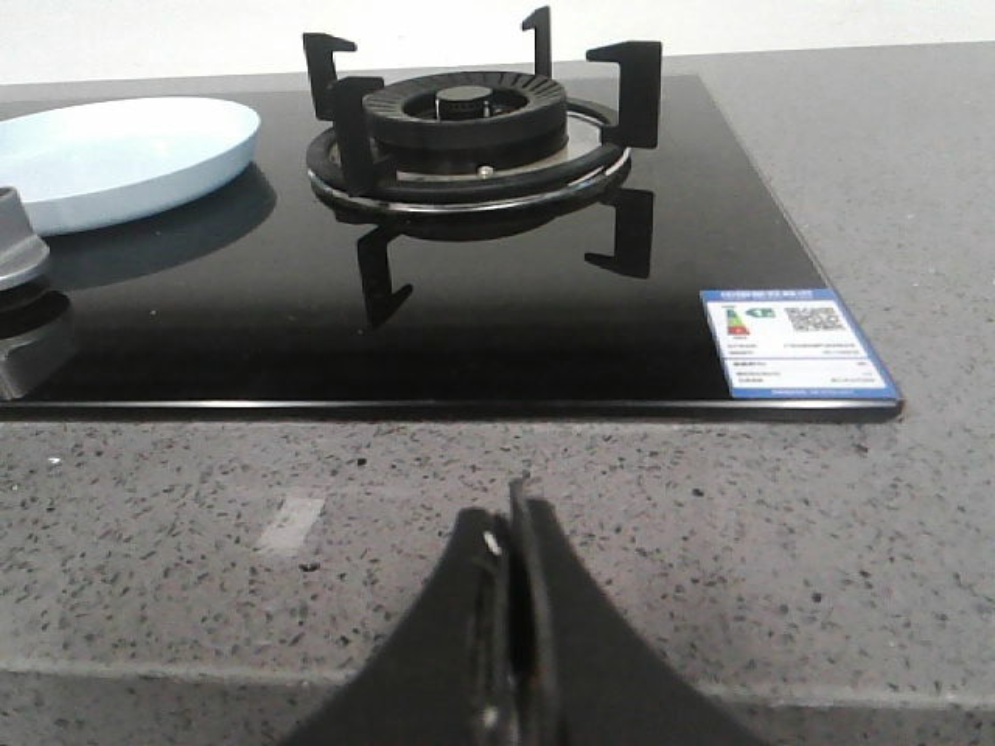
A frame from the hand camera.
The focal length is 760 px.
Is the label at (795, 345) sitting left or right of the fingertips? right
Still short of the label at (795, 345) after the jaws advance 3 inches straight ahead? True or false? true
